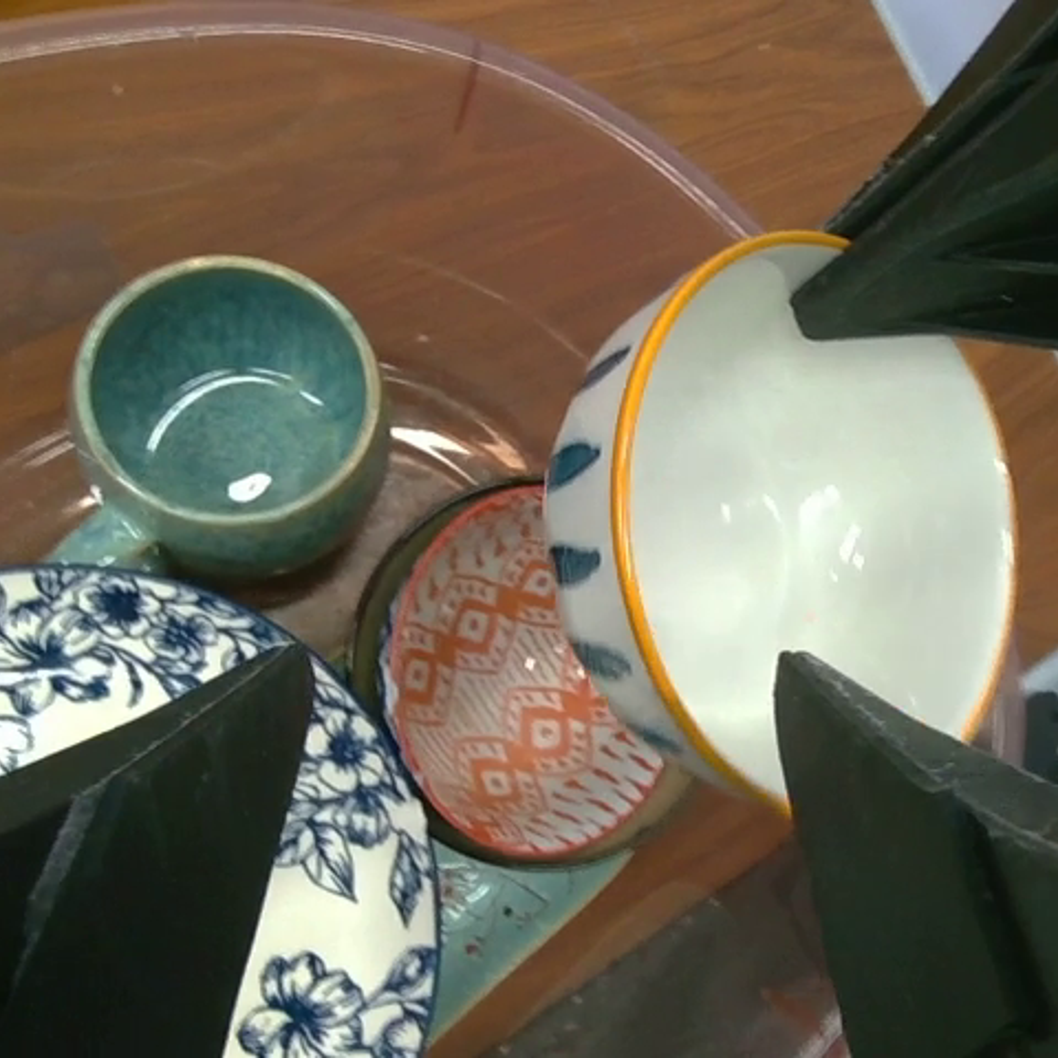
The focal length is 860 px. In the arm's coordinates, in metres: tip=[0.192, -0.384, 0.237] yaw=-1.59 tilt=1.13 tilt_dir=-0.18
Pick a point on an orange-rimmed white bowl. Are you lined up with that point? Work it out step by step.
Orange-rimmed white bowl: at (765, 490)
Going straight down, the gripper lands at: (422, 718)
Gap right in the image ≈ 0.062 m
Gap up in the image ≈ 0.048 m
Image right, in the arm's axes = (cos(yaw), sin(yaw)) = (cos(-1.59), sin(-1.59)) = (-0.019, -1.000)
Image up, in the arm's axes = (-sin(yaw), cos(yaw)) = (1.000, -0.019)
Move = gap right × image right + gap up × image up = 0.062 × (-0.019, -1.000) + 0.048 × (1.000, -0.019) = (0.047, -0.063) m
Target = tip + move = (0.192, -0.384) + (0.047, -0.063) = (0.239, -0.447) m
Distance to move = √(0.047² + (-0.063)²) = 0.079 m
Lined up (within 0.02 m)? 0.079 ≥ 0.02, so no
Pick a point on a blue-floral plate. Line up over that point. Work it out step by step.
Blue-floral plate: at (7, 666)
Going straight down, the gripper lands at: (422, 718)
Gap right in the image ≈ -0.120 m
Gap up in the image ≈ 0.014 m
Image right, in the arm's axes = (cos(yaw), sin(yaw)) = (cos(-1.59), sin(-1.59)) = (-0.019, -1.000)
Image up, in the arm's axes = (-sin(yaw), cos(yaw)) = (1.000, -0.019)
Move = gap right × image right + gap up × image up = -0.120 × (-0.019, -1.000) + 0.014 × (1.000, -0.019) = (0.016, 0.120) m
Target = tip + move = (0.192, -0.384) + (0.016, 0.120) = (0.208, -0.264) m
Distance to move = √(0.016² + 0.120²) = 0.121 m
Already lined up (within 0.02 m)? 0.121 ≥ 0.02, so no
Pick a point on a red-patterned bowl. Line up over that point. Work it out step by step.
Red-patterned bowl: at (516, 750)
Going straight down, the gripper lands at: (422, 718)
Gap right in the image ≈ 0.040 m
Gap up in the image ≈ -0.008 m
Image right, in the arm's axes = (cos(yaw), sin(yaw)) = (cos(-1.59), sin(-1.59)) = (-0.019, -1.000)
Image up, in the arm's axes = (-sin(yaw), cos(yaw)) = (1.000, -0.019)
Move = gap right × image right + gap up × image up = 0.040 × (-0.019, -1.000) + (-0.008) × (1.000, -0.019) = (-0.009, -0.040) m
Target = tip + move = (0.192, -0.384) + (-0.009, -0.040) = (0.183, -0.424) m
Distance to move = √((-0.009)² + (-0.040)²) = 0.041 m
Already lined up (within 0.02 m)? 0.041 ≥ 0.02, so no
